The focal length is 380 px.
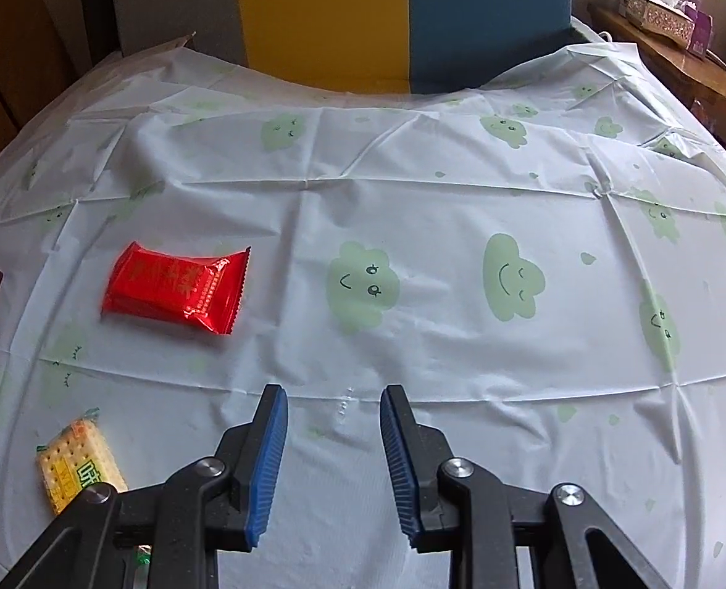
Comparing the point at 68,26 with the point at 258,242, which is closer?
the point at 258,242

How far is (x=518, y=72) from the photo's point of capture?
2.032 ft

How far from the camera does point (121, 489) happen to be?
5.95 inches

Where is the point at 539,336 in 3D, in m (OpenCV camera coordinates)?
(0.106, 0.025, 0.209)

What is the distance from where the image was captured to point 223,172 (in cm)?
29.5

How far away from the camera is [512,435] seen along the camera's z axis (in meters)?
0.179

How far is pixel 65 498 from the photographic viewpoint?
13.6cm

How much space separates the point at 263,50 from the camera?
0.714 m

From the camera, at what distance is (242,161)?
304 millimetres

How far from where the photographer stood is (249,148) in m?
0.315

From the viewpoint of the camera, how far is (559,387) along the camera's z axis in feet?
0.625

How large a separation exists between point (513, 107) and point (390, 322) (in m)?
0.528

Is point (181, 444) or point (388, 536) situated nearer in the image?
point (388, 536)

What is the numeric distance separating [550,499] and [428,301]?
0.164m

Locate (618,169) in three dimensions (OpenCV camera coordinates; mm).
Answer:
(247, -118, 288)

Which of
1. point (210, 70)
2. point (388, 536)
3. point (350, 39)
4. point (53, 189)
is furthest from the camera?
point (350, 39)

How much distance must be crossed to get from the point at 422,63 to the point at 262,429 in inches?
32.85

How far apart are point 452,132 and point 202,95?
0.382 metres

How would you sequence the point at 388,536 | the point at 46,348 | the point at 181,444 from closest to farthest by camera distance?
the point at 388,536 < the point at 181,444 < the point at 46,348

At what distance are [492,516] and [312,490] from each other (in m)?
0.130

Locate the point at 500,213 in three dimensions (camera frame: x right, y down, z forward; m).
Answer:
(0.102, -0.059, 0.262)

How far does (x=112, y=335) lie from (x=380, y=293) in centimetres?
18.3

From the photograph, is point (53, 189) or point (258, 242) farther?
point (53, 189)
